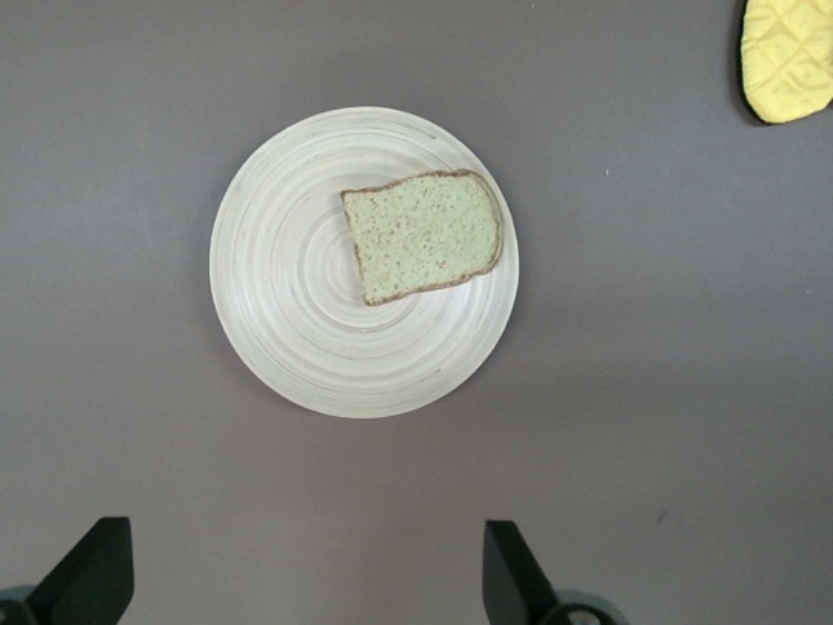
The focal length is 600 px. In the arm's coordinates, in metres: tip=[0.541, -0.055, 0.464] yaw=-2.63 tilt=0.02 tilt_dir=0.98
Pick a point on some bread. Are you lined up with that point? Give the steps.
Bread: pixel (422, 237)
Where the gripper would land: (343, 347)
Error right in the picture ≈ 0.079 m
Error up in the picture ≈ 0.108 m
Picture right, in the arm's axes = (cos(yaw), sin(yaw)) = (cos(-2.63), sin(-2.63)) = (-0.872, -0.490)
Picture up, in the arm's axes = (-sin(yaw), cos(yaw)) = (0.490, -0.872)
Move = error right × picture right + error up × picture up = 0.079 × (-0.872, -0.490) + 0.108 × (0.490, -0.872) = (-0.016, -0.133) m
Goal = tip + move = (0.541, -0.055) + (-0.016, -0.133) = (0.525, -0.188) m
Length of the move = √((-0.016)² + (-0.133)²) = 0.134 m
Lined up (within 0.02 m)? 0.134 ≥ 0.02, so no
